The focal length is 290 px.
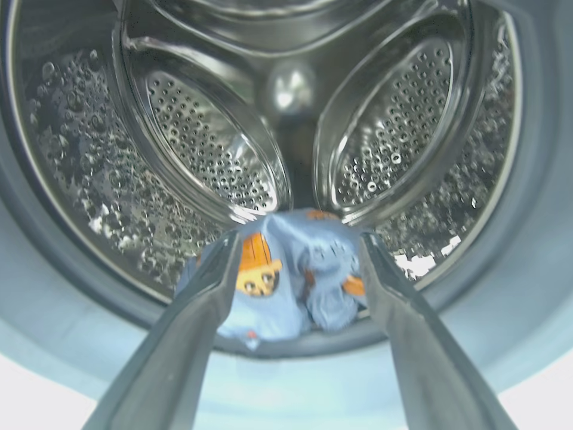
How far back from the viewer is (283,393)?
0.21 meters

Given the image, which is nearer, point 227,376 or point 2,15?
point 2,15

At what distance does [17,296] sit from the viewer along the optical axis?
0.19 m

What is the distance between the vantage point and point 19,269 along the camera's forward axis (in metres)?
0.20

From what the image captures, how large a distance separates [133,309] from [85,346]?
0.145 feet

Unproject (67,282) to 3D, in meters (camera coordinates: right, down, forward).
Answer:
(-0.166, 0.051, 0.228)

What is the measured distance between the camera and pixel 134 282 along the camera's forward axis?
276mm

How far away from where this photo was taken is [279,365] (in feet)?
0.75

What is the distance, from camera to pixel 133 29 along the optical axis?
36.3cm

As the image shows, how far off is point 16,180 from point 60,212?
1.71 inches

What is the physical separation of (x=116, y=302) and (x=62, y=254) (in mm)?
56

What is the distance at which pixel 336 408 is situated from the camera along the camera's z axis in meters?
0.19

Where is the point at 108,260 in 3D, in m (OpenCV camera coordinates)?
(-0.161, 0.041, 0.274)

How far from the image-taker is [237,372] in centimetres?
23.2

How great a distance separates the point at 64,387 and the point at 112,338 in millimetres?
40
